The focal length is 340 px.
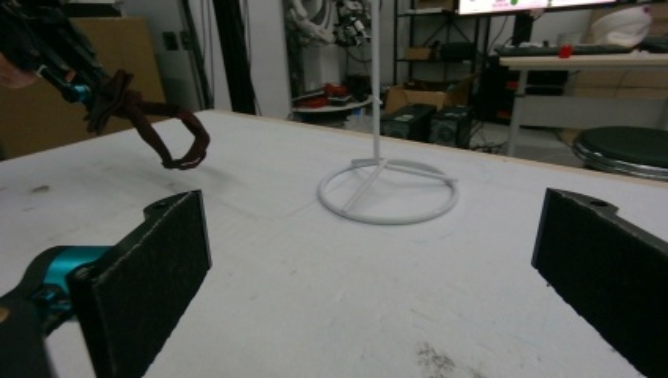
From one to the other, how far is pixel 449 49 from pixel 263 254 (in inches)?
120.49

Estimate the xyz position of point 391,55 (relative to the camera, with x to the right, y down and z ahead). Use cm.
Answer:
(57.6, -133.0, 343.1)

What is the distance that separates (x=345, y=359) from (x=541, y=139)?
8.764 ft

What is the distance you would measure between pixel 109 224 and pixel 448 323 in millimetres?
300

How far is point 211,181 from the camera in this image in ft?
1.276

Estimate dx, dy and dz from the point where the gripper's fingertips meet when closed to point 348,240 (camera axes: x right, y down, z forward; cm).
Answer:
(0.3, 3.4, 15.8)

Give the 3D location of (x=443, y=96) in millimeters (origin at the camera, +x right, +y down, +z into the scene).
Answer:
(791, -662, 2471)

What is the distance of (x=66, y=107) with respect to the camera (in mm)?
1648

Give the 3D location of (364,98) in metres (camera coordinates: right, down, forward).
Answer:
(0.297, -0.874, 3.330)

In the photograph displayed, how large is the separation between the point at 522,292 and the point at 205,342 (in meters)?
0.190

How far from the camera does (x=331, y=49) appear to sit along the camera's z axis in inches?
124.35

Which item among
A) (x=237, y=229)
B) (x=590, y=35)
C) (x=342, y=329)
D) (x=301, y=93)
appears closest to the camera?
(x=342, y=329)

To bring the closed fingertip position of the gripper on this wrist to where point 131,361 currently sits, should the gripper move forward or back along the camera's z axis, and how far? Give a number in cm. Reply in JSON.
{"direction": "back", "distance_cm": 5.3}

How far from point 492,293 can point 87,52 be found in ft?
1.389

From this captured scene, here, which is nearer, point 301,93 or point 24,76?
point 24,76

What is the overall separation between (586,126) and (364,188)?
1.713 m

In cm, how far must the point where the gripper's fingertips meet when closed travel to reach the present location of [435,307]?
12.3

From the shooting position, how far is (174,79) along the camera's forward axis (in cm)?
232.9

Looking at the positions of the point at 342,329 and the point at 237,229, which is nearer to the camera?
the point at 342,329

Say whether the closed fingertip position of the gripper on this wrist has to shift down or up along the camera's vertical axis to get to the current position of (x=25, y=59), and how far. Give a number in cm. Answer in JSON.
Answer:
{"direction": "up", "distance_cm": 11.8}

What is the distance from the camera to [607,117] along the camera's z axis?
150.5 centimetres

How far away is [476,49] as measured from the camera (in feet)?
9.148

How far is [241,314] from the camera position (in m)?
0.207

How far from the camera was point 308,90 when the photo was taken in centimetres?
331.6

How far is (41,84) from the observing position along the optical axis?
1558mm

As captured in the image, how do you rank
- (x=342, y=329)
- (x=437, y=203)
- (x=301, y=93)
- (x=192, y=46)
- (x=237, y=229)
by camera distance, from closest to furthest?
1. (x=342, y=329)
2. (x=237, y=229)
3. (x=437, y=203)
4. (x=192, y=46)
5. (x=301, y=93)

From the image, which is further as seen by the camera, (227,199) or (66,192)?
(66,192)
